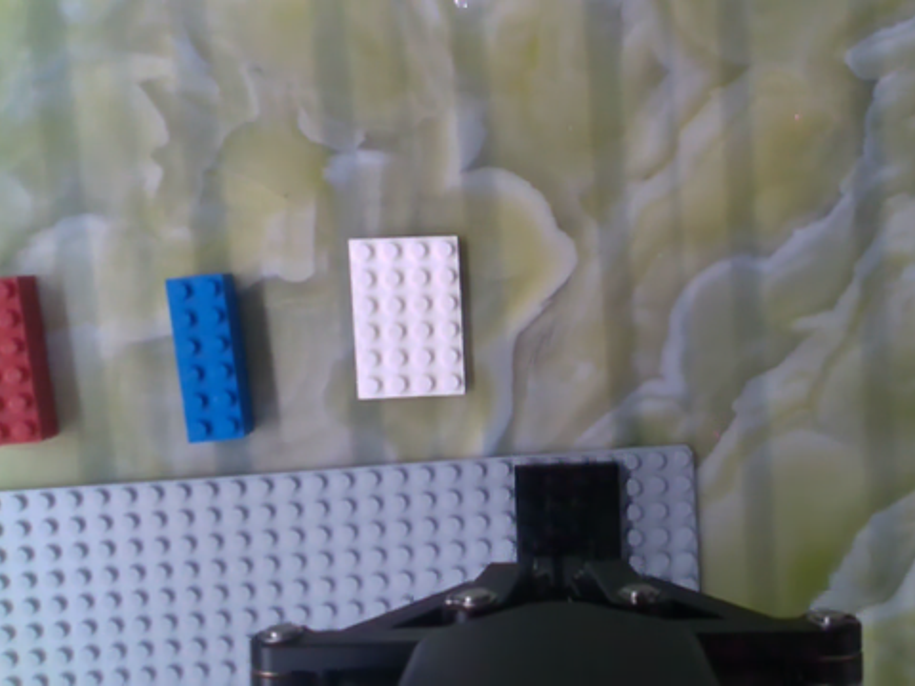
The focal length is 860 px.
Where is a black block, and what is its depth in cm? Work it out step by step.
Position in the image: (567, 513)
Endpoints: (517, 513), (622, 509)
Apparent size = √((622 − 517)² + (513 − 509)²) = 105 px
True size ≈ 3.2 cm
Distance from the camera = focal length × true size ÷ apparent size = 860 × 3.2 ÷ 105 = 26.2 cm
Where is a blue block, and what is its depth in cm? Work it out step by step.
Position in the image: (208, 357)
Endpoints: (199, 275), (222, 441)
Apparent size = √((222 − 199)² + (441 − 275)²) = 168 px
True size ≈ 4.8 cm
Distance from the camera = focal length × true size ÷ apparent size = 860 × 4.8 ÷ 168 = 24.6 cm
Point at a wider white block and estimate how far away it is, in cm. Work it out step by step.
Position in the image: (408, 317)
Endpoints: (403, 237), (413, 397)
Apparent size = √((413 − 403)² + (397 − 237)²) = 160 px
True size ≈ 4.8 cm
Distance from the camera = focal length × true size ÷ apparent size = 860 × 4.8 ÷ 160 = 25.8 cm
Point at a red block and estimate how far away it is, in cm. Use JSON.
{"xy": [2, 359], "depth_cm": 24.5}
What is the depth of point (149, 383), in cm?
25.7
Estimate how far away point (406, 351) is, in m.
0.258
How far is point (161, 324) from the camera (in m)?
0.256
